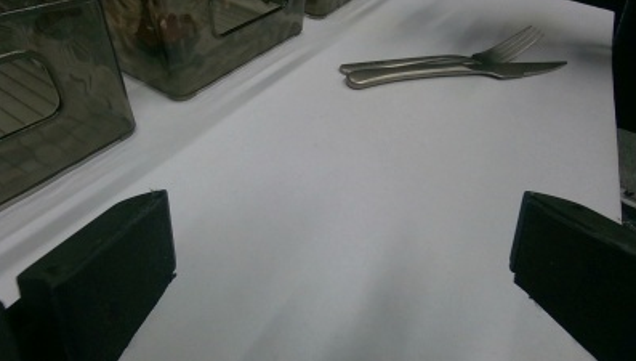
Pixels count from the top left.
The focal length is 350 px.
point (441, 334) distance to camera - 5.7 in.
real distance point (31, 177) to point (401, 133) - 8.1 in.
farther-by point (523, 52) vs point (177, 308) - 7.9 in.
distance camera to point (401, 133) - 9.1 in.
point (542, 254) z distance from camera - 3.1 in.
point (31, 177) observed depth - 6.3 in.
